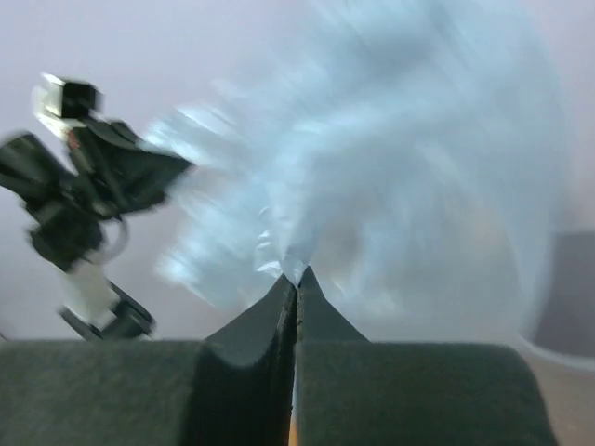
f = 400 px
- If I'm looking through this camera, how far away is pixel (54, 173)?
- ~413mm
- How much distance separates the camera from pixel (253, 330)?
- ~86mm
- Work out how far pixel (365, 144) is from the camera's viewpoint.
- ~150mm
